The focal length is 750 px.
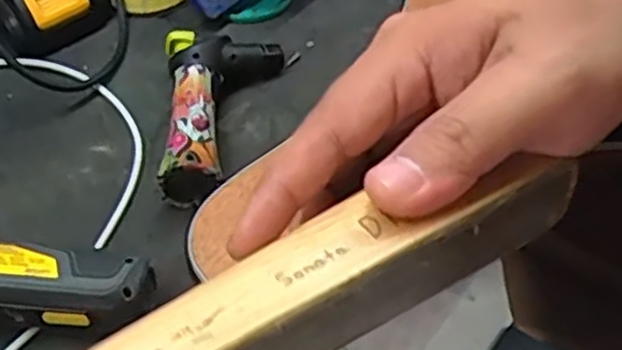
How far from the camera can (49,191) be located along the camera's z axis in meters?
0.434

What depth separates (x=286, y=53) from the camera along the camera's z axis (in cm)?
50.6

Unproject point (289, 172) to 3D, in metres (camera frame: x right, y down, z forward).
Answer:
(-0.007, -0.001, 0.219)

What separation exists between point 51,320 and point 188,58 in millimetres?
179

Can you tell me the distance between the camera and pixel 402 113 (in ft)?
0.772

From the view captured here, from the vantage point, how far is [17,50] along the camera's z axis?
0.507 metres

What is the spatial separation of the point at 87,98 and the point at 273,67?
0.406ft

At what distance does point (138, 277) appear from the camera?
0.354 m

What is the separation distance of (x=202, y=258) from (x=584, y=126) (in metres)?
0.136

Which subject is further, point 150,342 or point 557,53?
point 557,53

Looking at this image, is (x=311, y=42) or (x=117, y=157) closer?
(x=117, y=157)

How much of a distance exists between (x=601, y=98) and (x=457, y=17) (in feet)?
0.156

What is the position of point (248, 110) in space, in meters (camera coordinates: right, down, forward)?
(-0.040, -0.041, 0.477)

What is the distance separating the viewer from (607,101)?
0.228 meters

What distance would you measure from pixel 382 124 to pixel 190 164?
0.628 ft

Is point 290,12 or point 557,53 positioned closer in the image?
point 557,53

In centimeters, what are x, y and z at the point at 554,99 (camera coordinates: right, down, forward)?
(6.8, -2.1, 21.8)

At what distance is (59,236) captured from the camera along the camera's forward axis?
0.410m

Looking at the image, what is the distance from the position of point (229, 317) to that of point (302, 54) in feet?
1.124

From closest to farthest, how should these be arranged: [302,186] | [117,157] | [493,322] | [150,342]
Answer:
1. [150,342]
2. [302,186]
3. [493,322]
4. [117,157]

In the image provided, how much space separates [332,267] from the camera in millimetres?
205

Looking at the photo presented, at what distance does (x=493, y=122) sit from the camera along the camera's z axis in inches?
8.51

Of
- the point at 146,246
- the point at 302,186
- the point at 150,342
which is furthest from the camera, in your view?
the point at 146,246
